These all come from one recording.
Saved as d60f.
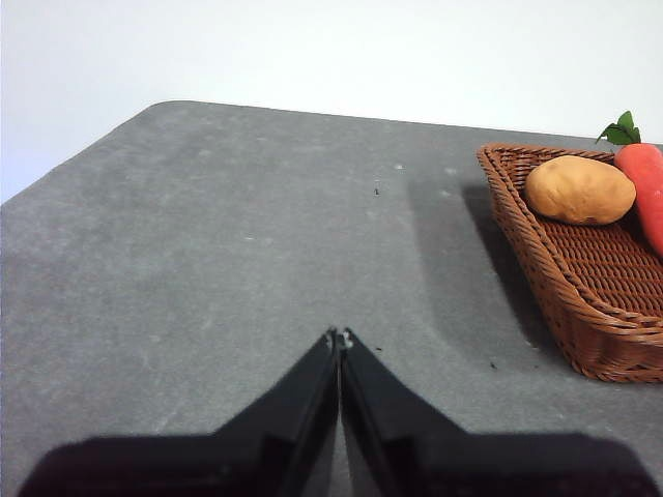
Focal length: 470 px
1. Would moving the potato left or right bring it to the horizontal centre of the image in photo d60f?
left
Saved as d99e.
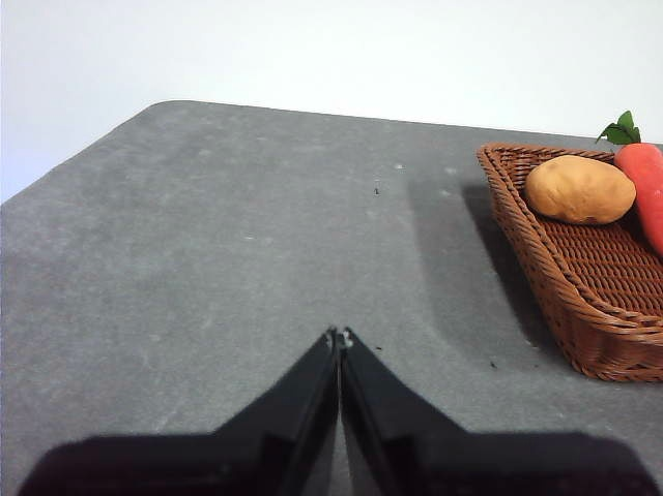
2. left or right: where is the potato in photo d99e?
right
